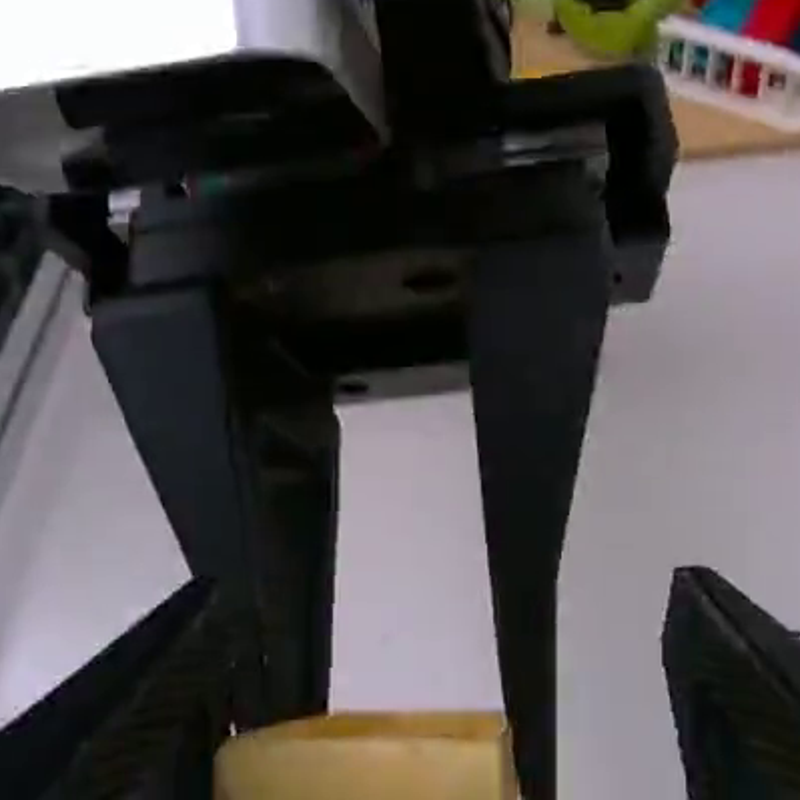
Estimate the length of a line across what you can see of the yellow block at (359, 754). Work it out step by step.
Actual size ≈ 3.3 cm
Edge pixels: (217, 754), (512, 754)
Size in the image = 512 - 217 = 295 px
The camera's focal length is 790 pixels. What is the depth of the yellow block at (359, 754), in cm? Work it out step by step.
Distance = focal length · actual size / size in the image = 790 · 3.3 / 295 = 8.8 cm
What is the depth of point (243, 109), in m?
0.085
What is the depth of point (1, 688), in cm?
36.4
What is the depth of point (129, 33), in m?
0.059
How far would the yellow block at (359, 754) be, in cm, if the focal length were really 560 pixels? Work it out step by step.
Distance = focal length · actual size / size in the image = 560 · 3.3 / 295 = 6.3 cm
